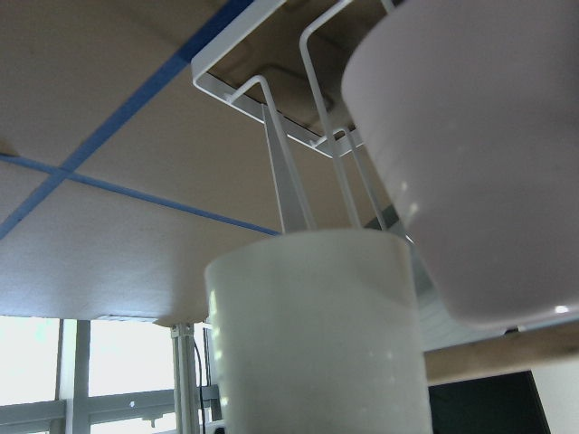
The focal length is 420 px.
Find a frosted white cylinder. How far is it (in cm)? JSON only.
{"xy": [312, 309], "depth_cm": 10.1}
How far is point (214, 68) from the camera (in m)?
0.227
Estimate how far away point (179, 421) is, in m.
0.698
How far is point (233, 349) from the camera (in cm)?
10.8
